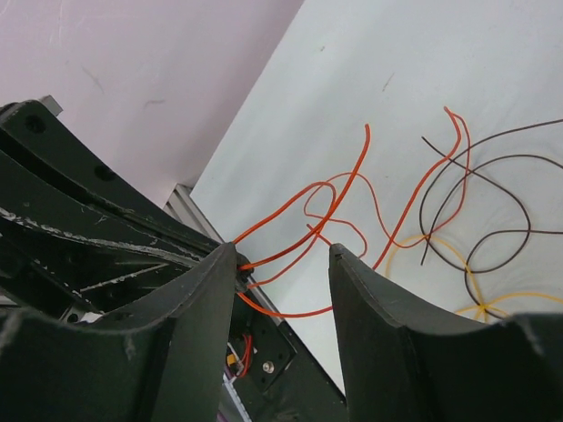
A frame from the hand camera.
Between pixel (287, 266) and pixel (105, 353), the nearer to the camera turns out to be pixel (105, 353).
Along the camera's viewing axis, pixel (142, 147) is 63.0 cm out.
In the real scene, pixel (246, 189) and pixel (501, 106) are separated by 35.3 cm, point to point.
The depth at pixel (501, 106) is 34.0 cm.
Pixel (326, 364) is at a depth of 39.7 cm.
In terms of distance to the camera, between pixel (457, 181) and pixel (246, 189) the larger belongs to pixel (246, 189).
Between pixel (105, 353) and pixel (287, 266), the distance is 42.5 cm.
